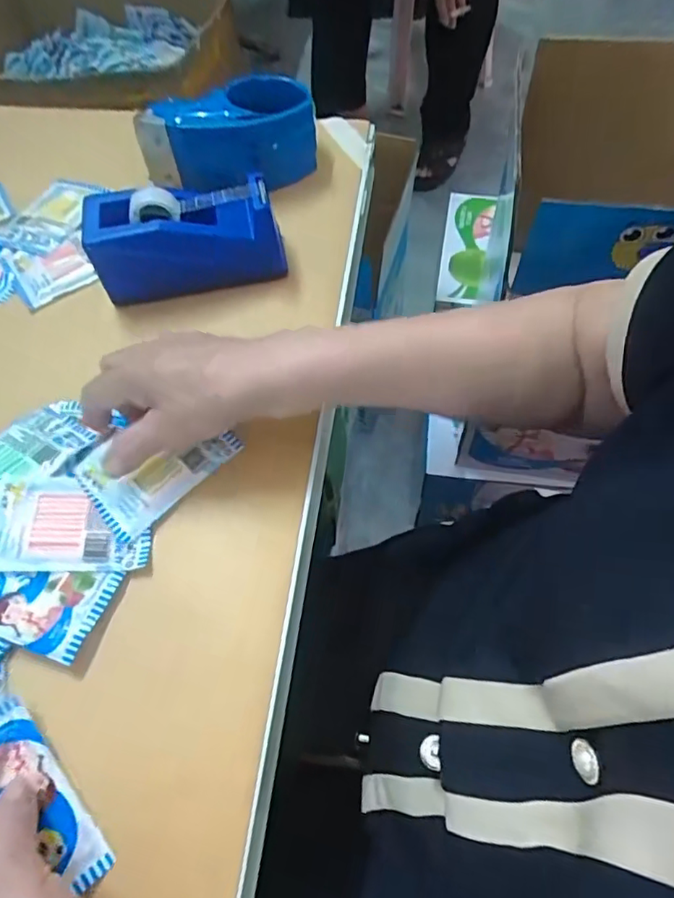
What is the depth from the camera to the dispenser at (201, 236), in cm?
45.5
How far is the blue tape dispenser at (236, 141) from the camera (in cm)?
51.8
